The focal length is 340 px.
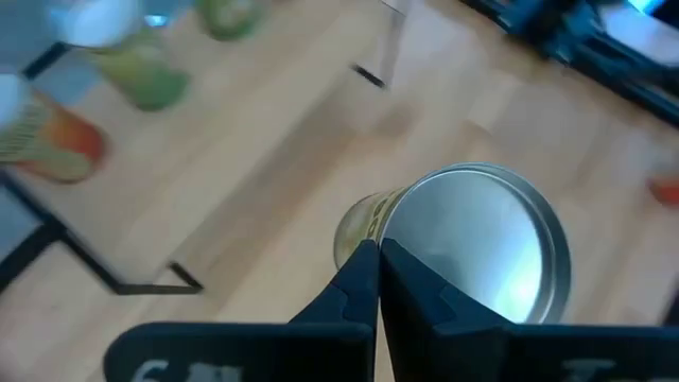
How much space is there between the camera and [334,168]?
50.2 centimetres

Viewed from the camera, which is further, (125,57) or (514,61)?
(514,61)

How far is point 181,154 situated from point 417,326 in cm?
33.5

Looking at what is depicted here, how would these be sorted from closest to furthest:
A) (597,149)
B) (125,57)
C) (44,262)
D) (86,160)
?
(125,57) → (86,160) → (44,262) → (597,149)

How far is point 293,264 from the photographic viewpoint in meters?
0.460

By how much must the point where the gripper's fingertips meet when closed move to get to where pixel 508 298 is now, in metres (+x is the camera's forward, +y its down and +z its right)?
(0.015, 0.019, 0.051)

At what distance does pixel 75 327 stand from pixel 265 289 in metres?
0.241

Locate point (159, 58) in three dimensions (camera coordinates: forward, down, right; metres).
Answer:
(0.315, -0.125, -0.169)

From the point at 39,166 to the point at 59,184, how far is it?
43mm

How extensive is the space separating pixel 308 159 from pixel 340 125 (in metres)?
0.073

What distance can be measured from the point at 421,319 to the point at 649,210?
61.5cm

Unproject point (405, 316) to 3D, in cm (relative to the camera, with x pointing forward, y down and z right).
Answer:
(7.3, 2.6, 1.3)

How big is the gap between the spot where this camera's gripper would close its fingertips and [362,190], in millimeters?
385

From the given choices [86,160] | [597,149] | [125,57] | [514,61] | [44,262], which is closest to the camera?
[125,57]

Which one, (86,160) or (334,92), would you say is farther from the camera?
(334,92)

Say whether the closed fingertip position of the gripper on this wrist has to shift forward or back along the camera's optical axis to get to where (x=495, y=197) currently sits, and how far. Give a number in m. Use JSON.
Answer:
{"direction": "forward", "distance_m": 0.018}

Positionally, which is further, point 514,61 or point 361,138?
point 514,61

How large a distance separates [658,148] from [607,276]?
23.1 cm

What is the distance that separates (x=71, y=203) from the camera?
1.066 feet

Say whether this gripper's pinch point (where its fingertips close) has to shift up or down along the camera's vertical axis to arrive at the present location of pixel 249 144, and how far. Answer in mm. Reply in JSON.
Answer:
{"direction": "up", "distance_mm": 70}

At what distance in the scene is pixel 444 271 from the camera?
12.3cm

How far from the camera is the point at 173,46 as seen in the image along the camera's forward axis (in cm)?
37.9

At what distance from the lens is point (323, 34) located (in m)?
0.390

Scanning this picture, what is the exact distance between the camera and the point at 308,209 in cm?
48.2

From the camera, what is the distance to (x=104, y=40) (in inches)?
10.47

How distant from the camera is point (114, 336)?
42.7cm

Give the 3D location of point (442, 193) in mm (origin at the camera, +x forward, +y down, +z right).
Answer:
(124, 0, 36)
